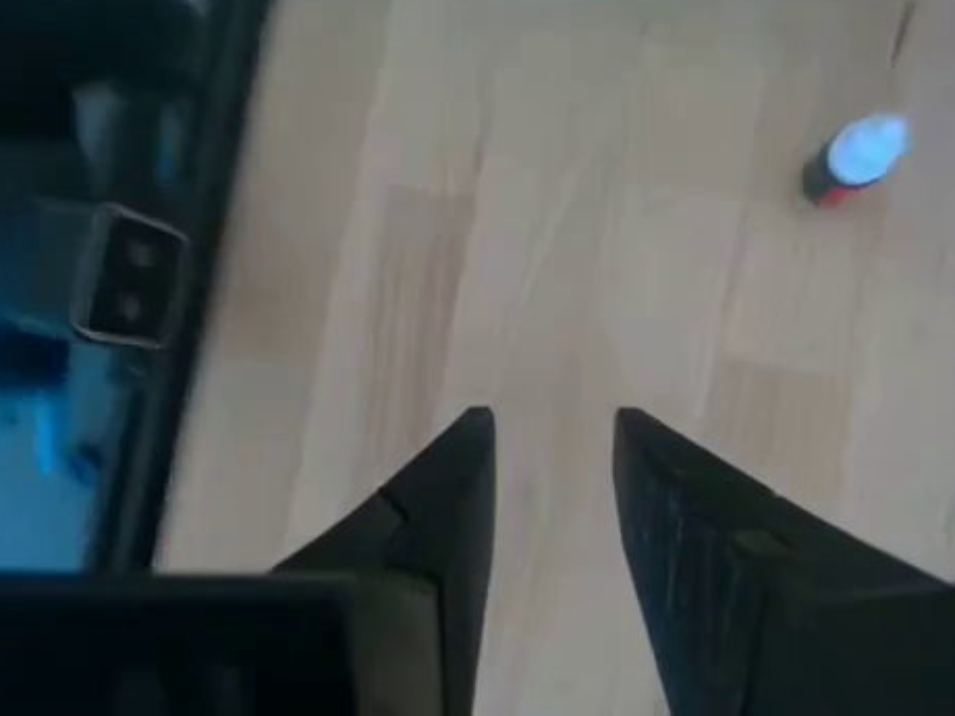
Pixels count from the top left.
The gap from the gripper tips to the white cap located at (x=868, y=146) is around 16.0cm.
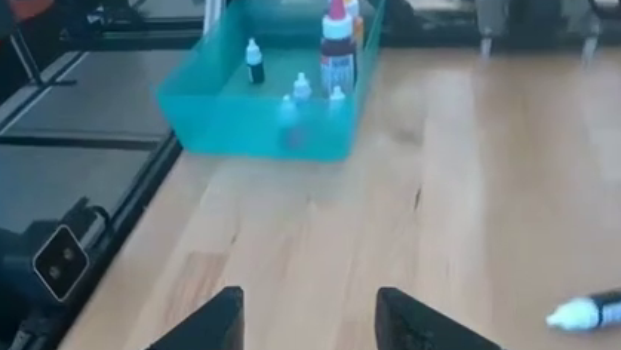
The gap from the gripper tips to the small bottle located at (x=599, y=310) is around 25.4cm.
